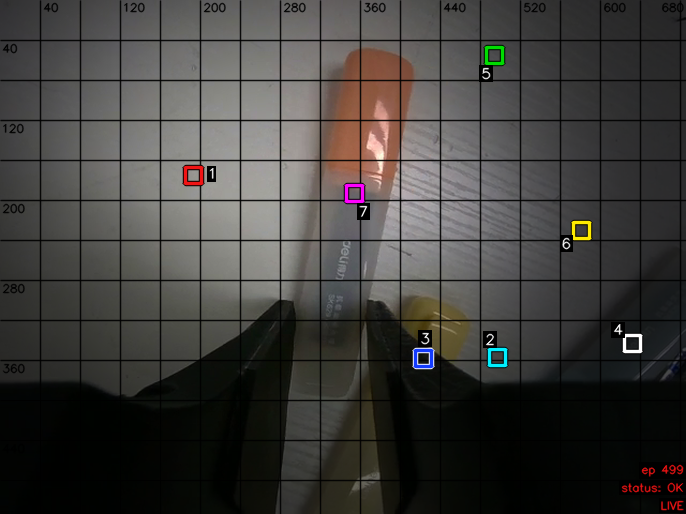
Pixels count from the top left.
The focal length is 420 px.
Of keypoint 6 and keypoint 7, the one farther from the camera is keypoint 6.
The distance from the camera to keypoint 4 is 16.0 centimetres.
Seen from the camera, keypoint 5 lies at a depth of 15.6 centimetres.
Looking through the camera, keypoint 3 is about 9.1 centimetres away.
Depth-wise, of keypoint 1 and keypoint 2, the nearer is keypoint 1.
